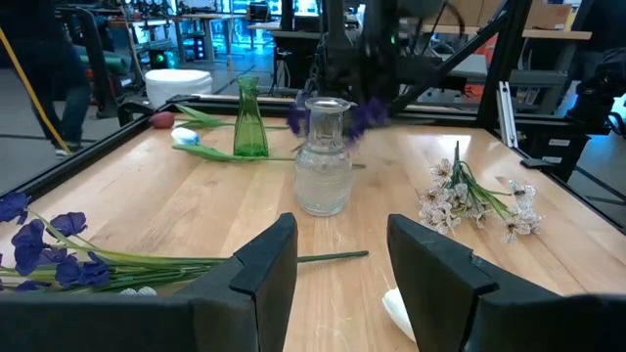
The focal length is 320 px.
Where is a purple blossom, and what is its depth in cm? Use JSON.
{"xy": [94, 273], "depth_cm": 24.0}
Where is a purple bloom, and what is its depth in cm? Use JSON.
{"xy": [26, 241], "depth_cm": 21.3}
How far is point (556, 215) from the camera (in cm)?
41.5
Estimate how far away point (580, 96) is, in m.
0.733
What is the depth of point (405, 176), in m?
0.500
